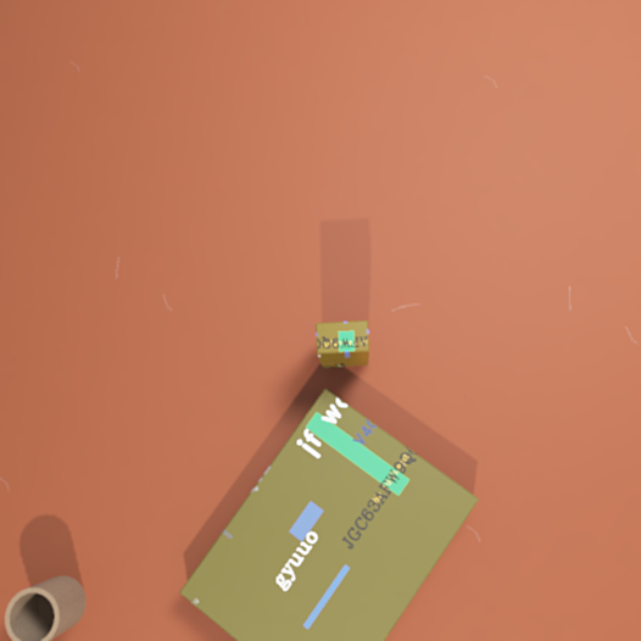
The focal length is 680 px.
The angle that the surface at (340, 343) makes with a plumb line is 90°.
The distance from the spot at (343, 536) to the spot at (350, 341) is 0.129 metres.
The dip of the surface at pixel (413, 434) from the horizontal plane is 0°.
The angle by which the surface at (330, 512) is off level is 0°.
